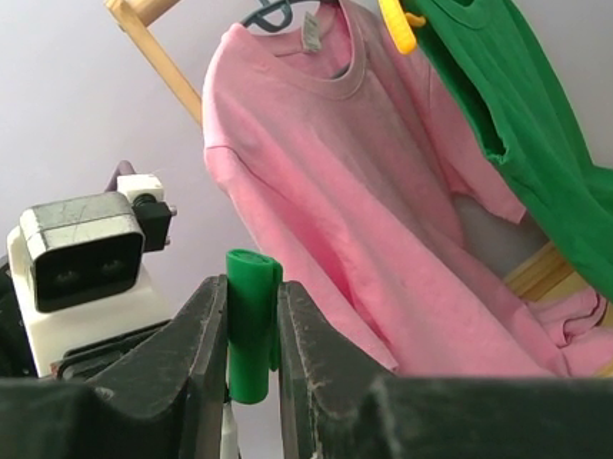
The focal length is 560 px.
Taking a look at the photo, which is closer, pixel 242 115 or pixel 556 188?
pixel 242 115

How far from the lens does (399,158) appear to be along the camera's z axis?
58.5 cm

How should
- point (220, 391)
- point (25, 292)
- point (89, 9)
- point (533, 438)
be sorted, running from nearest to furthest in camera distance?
point (533, 438), point (220, 391), point (25, 292), point (89, 9)

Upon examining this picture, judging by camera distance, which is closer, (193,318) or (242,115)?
(193,318)

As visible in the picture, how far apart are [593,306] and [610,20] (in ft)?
1.20

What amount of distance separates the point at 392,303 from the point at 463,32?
231 mm

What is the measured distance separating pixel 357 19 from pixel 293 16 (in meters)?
0.09

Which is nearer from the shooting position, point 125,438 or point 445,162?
point 125,438

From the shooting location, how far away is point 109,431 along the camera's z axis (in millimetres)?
42

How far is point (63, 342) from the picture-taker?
21.4cm

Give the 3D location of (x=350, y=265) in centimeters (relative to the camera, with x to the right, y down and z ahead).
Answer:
(3.4, 2.8, 44.7)

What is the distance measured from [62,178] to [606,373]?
0.58 metres

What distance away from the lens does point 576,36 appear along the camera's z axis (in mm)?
729

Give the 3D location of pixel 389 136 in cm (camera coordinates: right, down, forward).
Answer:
(8.3, -9.5, 57.9)

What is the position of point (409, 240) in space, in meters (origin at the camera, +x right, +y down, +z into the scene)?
(0.087, 0.010, 0.487)

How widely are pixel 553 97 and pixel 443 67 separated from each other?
0.24 metres

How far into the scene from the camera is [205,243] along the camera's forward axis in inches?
26.03

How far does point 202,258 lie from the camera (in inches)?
26.15

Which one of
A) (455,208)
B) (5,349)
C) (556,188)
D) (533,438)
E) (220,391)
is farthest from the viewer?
(455,208)

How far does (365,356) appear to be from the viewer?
9.3cm

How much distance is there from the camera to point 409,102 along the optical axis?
2.121 ft

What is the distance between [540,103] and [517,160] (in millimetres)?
141

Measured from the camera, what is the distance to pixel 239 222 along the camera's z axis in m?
0.66
